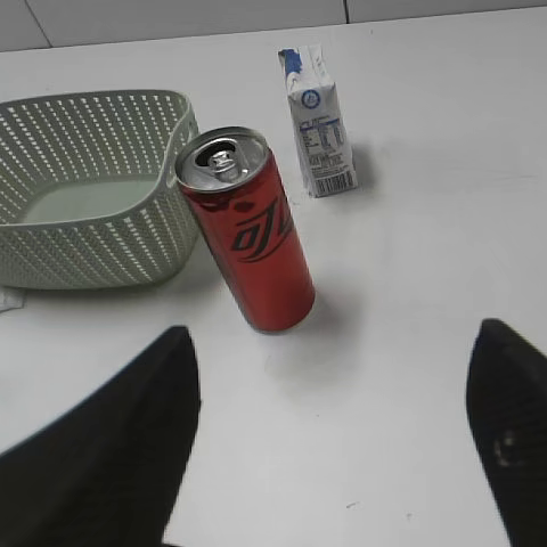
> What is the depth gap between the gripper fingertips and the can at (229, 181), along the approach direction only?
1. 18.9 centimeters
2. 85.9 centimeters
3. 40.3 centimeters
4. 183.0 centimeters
1. 18.9 centimeters
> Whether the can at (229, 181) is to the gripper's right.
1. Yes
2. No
2. No
